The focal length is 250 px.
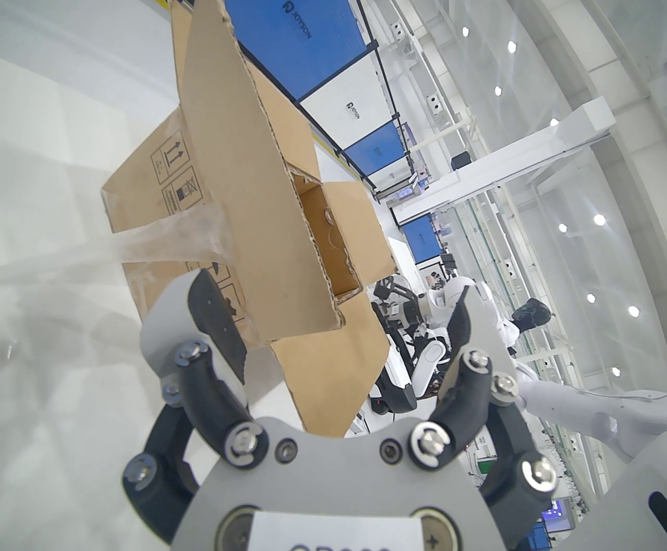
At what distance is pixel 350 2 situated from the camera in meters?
1.981

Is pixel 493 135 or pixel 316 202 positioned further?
pixel 493 135

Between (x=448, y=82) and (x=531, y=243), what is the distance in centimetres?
433.8

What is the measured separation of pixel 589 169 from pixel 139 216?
6832 mm

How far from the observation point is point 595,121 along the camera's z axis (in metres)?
3.598

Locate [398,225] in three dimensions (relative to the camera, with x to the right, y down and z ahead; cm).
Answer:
(151.3, -131.5, 650.1)

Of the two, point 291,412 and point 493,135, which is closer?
point 291,412

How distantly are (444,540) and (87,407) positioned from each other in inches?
11.97

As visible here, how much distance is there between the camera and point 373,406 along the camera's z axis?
197.8 centimetres

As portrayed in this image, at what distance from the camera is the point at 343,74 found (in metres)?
2.661

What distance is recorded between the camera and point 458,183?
551.9 cm

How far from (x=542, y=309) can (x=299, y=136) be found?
6.751 ft

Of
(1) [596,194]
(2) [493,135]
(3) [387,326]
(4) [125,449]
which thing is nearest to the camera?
(4) [125,449]

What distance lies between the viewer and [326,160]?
11.278 ft

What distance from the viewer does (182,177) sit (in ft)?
0.725

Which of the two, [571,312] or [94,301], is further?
[571,312]

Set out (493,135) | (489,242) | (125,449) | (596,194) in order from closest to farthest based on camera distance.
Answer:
(125,449)
(596,194)
(493,135)
(489,242)

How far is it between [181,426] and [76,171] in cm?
35.2

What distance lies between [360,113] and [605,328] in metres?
6.807

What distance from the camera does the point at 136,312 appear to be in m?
0.270

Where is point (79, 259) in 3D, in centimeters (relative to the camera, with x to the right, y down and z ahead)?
(-26.5, -1.6, 23.8)

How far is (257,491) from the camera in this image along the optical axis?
2.04 inches

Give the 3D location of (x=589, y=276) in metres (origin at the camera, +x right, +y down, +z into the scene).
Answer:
(5.537, 0.031, 5.226)
